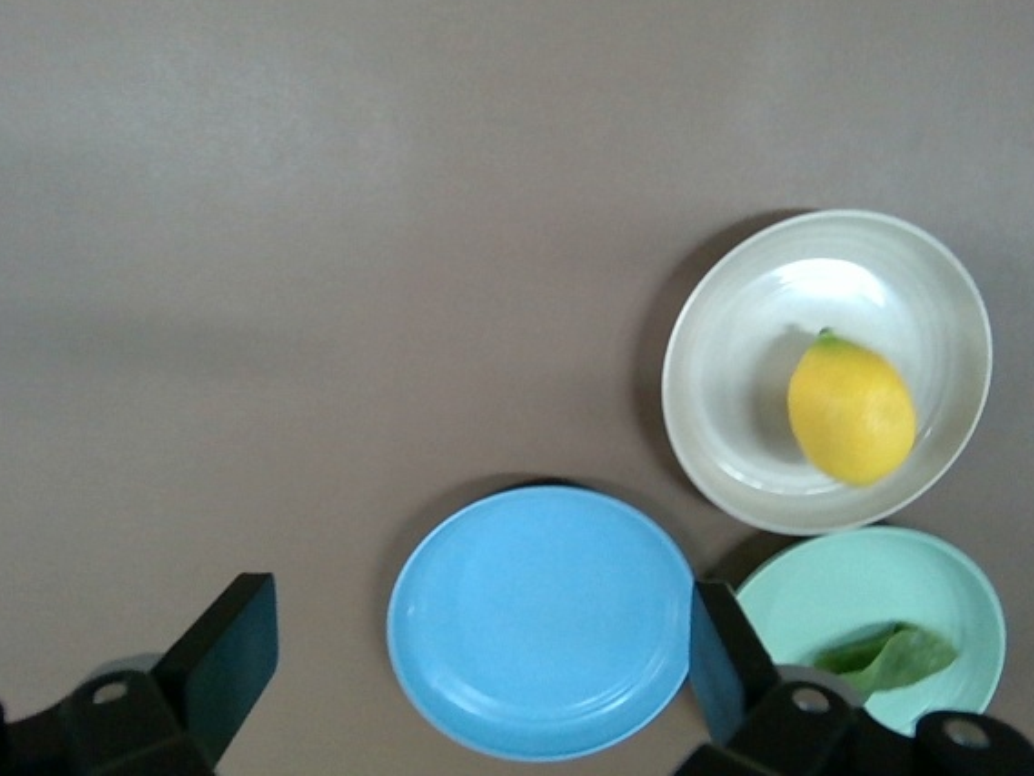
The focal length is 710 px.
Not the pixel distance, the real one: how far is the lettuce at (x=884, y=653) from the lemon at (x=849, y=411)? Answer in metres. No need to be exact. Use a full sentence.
The direct distance between the lettuce at (x=884, y=653) and the lemon at (x=849, y=411) works out to 0.20 m.
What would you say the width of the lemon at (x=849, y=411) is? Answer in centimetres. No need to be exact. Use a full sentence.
The true width of the lemon at (x=849, y=411) is 7 cm.
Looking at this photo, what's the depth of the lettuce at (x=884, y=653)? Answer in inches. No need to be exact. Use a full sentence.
In camera coordinates, the lettuce at (x=884, y=653) has a depth of 18 in.
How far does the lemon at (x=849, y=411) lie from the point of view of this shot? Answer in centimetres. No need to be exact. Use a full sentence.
The depth of the lemon at (x=849, y=411) is 38 cm.
